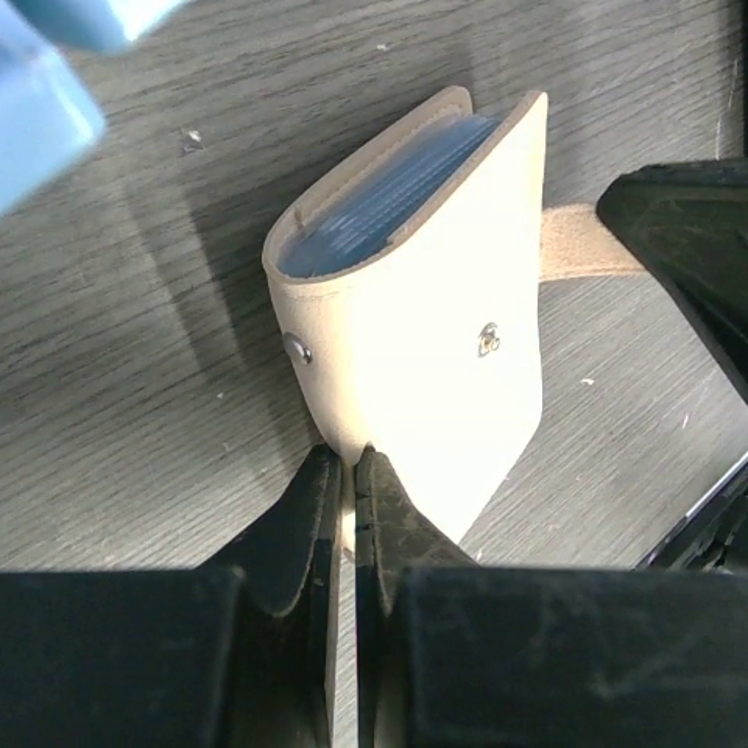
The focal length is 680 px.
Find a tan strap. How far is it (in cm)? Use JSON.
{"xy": [582, 253], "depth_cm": 17.9}
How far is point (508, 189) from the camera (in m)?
0.14
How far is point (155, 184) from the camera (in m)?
0.12
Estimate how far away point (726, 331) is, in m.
0.16
